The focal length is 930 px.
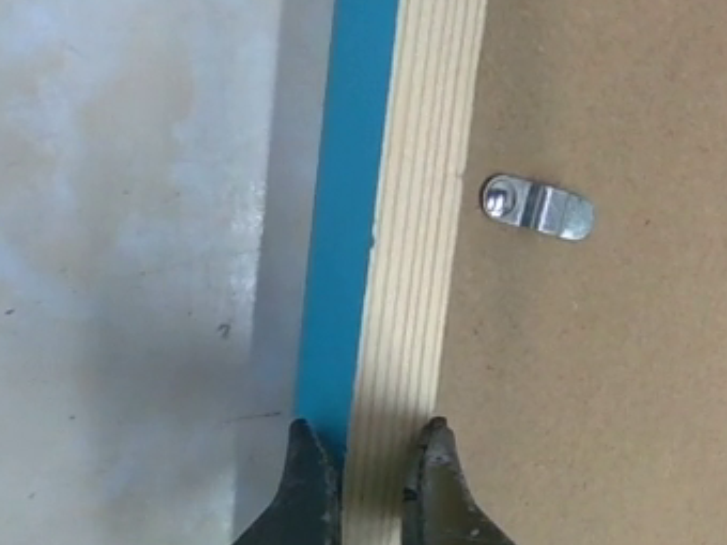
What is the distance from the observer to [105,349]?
0.452 ft

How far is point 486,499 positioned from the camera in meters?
0.171

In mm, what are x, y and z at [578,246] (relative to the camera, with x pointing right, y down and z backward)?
(40, -5, -170)

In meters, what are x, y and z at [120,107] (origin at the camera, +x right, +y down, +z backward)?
(-0.034, -0.023, -0.133)

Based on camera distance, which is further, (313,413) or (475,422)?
(475,422)

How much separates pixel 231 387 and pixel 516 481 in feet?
0.198

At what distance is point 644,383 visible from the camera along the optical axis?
0.185 m

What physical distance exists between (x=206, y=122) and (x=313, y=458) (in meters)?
0.052

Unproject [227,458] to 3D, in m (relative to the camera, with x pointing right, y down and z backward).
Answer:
(-0.022, 0.030, -0.150)

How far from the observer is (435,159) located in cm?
14.2

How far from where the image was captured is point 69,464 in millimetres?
138

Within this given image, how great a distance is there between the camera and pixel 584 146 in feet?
0.543

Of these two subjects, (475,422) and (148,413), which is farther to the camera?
(475,422)

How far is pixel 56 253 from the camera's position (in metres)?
0.132

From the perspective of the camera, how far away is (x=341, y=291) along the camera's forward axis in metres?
0.141

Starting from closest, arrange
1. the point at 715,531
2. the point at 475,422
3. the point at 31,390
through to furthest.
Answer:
the point at 31,390, the point at 475,422, the point at 715,531

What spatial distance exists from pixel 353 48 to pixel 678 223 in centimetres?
8.0

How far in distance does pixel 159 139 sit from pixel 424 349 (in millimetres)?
51

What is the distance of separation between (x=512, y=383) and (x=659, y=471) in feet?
0.158

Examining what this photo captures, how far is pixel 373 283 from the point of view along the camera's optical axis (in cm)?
14.0

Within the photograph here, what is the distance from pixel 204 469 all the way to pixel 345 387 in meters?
0.028

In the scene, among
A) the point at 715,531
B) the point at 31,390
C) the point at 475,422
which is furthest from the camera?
the point at 715,531

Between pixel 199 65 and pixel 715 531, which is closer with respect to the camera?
pixel 199 65
